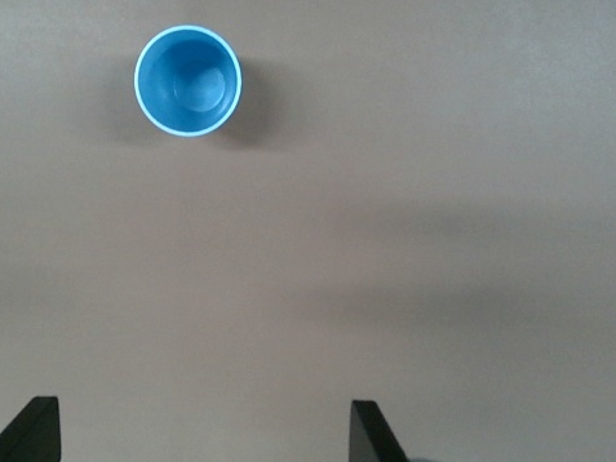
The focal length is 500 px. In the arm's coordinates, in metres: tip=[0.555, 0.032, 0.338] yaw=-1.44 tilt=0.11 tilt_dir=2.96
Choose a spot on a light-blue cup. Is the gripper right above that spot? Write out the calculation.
Light-blue cup: at (189, 72)
Where the gripper would land: (239, 212)
Offset right in the image: about -0.044 m
Offset up in the image: about 0.133 m
Image right, in the arm's axes = (cos(yaw), sin(yaw)) = (cos(-1.44), sin(-1.44)) = (0.130, -0.991)
Image up, in the arm's axes = (-sin(yaw), cos(yaw)) = (0.991, 0.130)
Move = offset right * image right + offset up * image up = -0.044 * (0.130, -0.991) + 0.133 * (0.991, 0.130) = (0.126, 0.061) m
Goal = tip + move = (0.555, 0.032) + (0.126, 0.061) = (0.681, 0.093) m
Length of the move = sqrt(0.126^2 + 0.061^2) = 0.140 m
Lined up (within 0.02 m)? 0.140 >= 0.02, so no
